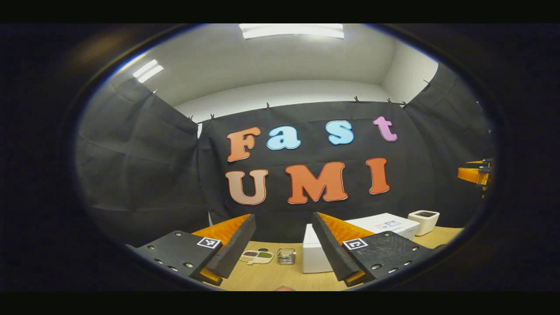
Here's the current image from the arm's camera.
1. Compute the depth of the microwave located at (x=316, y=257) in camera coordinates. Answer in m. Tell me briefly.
The camera is 0.35 meters from the microwave located at (x=316, y=257).
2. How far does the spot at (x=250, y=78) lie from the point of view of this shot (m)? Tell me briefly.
1.78 meters from the camera.
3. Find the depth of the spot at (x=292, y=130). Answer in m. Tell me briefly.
Looks like 1.04 meters.
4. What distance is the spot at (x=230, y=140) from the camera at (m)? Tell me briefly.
Around 1.15 meters.
